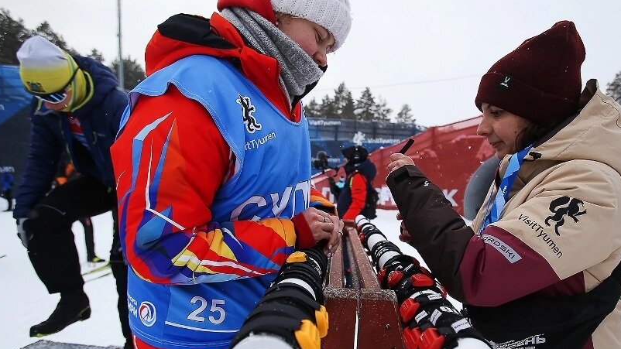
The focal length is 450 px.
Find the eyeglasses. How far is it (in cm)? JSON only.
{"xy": [60, 94], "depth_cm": 169.2}
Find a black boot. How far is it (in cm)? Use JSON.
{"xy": [64, 313], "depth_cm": 197.1}
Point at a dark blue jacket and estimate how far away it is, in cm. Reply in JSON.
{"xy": [62, 137], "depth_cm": 188.1}
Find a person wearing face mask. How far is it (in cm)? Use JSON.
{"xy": [86, 141], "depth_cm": 181.5}
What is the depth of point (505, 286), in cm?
98.0
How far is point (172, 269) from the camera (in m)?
0.923
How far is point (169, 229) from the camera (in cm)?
90.4
